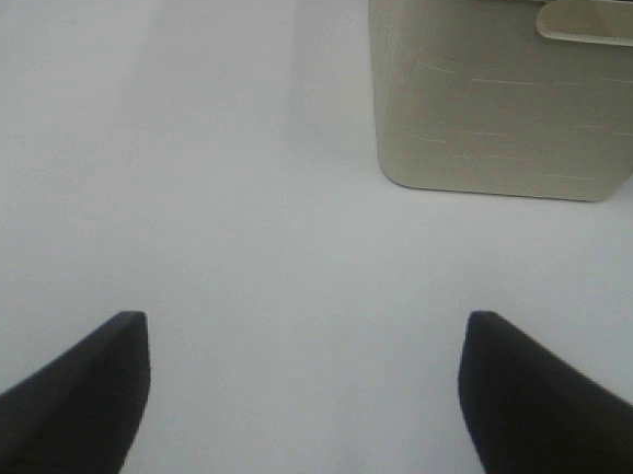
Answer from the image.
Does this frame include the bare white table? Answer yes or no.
Yes
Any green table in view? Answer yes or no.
No
